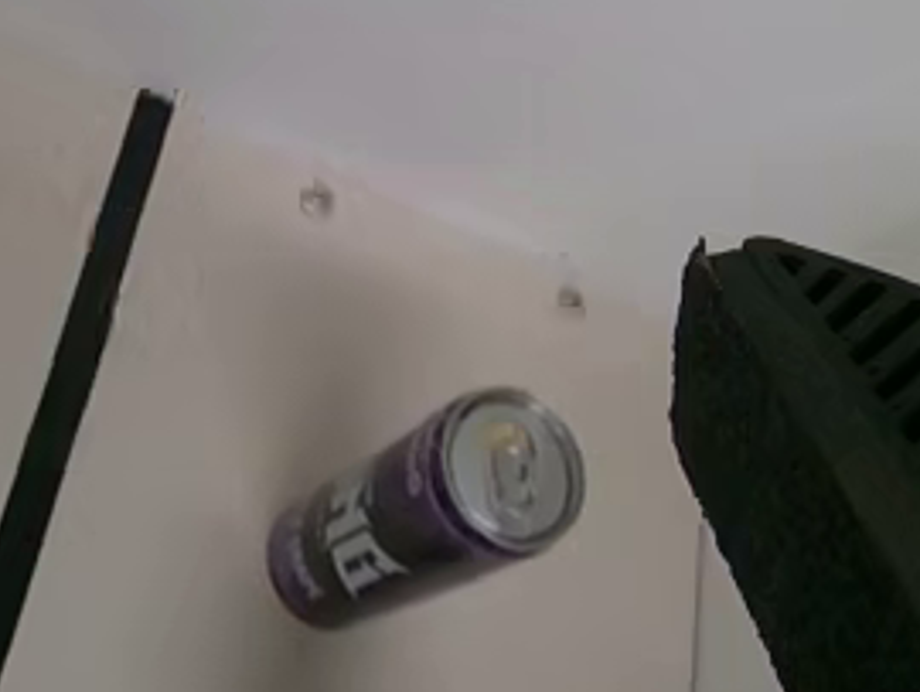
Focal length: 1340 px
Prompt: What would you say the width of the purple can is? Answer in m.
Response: 0.050

